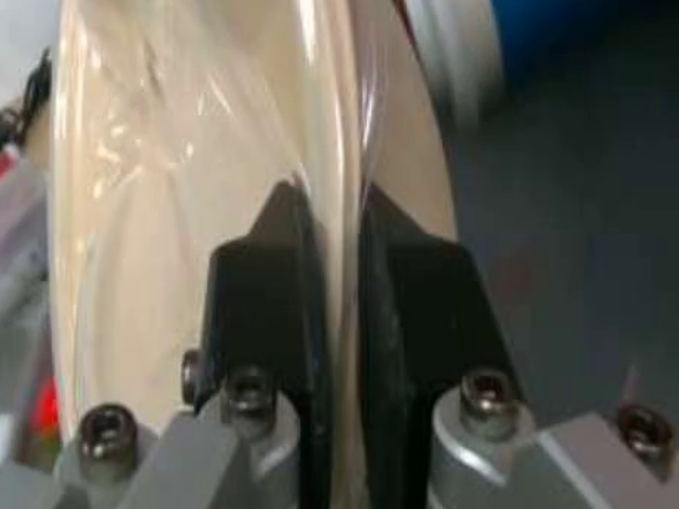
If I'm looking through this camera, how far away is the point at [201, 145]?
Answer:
0.192 m
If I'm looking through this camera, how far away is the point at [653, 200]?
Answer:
0.242 m
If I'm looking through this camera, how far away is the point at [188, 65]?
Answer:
0.192 m
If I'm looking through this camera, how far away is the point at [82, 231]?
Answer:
0.216 m
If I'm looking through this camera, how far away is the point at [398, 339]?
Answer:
0.103 m
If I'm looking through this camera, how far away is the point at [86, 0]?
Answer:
0.210 m
